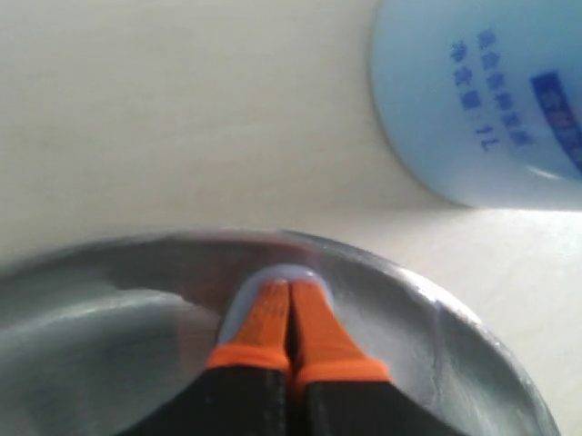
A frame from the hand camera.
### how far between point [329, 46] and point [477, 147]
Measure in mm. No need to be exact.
55 millimetres.

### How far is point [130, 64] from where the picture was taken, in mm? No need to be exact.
117 millimetres.

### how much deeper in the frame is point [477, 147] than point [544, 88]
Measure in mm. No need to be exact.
22 millimetres.

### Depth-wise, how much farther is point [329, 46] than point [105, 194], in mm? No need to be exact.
21 millimetres.

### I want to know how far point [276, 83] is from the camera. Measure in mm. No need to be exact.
130 millimetres.

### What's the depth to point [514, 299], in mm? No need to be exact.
157 millimetres.

